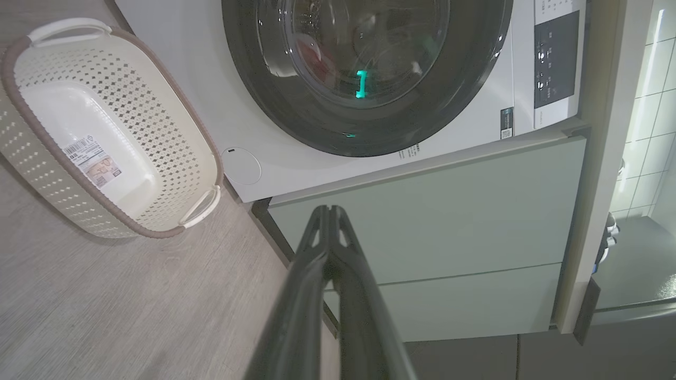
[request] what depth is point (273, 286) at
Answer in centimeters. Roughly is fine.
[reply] 84 cm
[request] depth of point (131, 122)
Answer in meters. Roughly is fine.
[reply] 0.48 m
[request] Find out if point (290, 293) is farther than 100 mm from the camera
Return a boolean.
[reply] False
